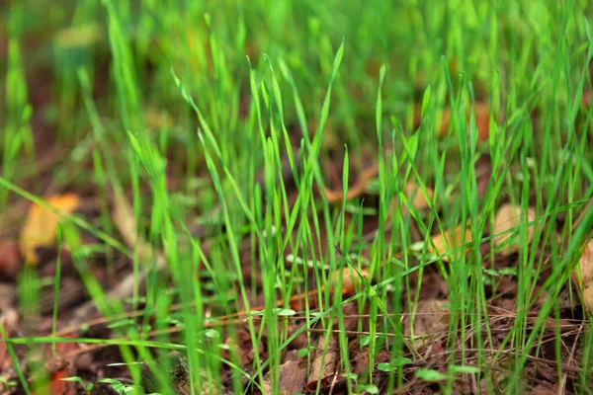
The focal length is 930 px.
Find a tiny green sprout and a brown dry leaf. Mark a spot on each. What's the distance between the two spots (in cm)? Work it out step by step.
Tiny green sprout: at (393, 364), depth ≈ 31.2 cm
Brown dry leaf: at (43, 224), depth ≈ 47.2 cm
Offset in the image plane ≈ 16.6 cm
Depth offset = 47.2 - 31.2 = 16.0 cm
Total distance = √(offset in the image plane² + depth offset²) = √(16.6² + 16.0²) = 23.1 cm
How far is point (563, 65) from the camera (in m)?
0.33
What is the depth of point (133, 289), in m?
0.40
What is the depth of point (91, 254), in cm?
45.1
